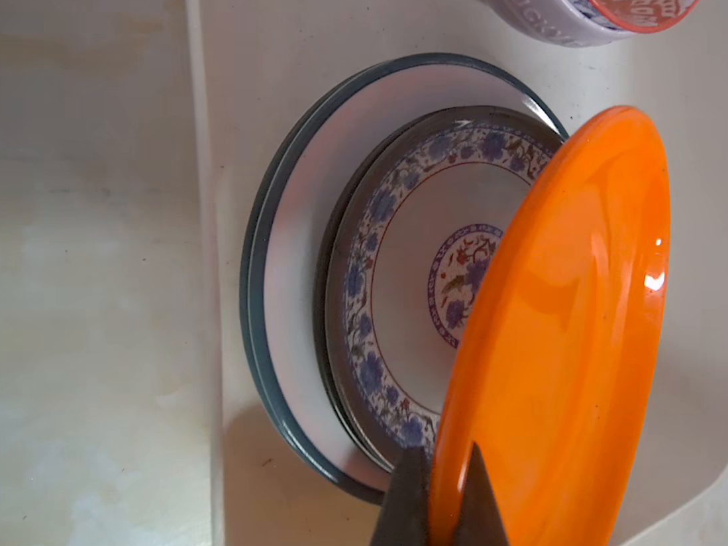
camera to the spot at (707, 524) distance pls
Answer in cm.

I'd estimate 34.9 cm.

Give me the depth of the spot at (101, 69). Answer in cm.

About 15.5 cm from the camera.

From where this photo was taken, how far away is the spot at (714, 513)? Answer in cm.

Looks like 35.2 cm.

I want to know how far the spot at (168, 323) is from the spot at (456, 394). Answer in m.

~0.124 m

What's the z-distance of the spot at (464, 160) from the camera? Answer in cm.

Its depth is about 18.5 cm.

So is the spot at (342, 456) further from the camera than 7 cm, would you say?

yep

